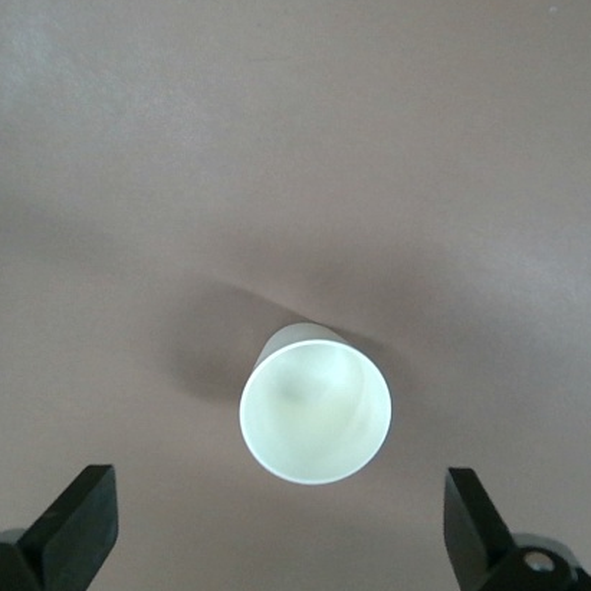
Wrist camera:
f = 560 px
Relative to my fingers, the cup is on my right.
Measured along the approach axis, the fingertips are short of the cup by 195 mm.
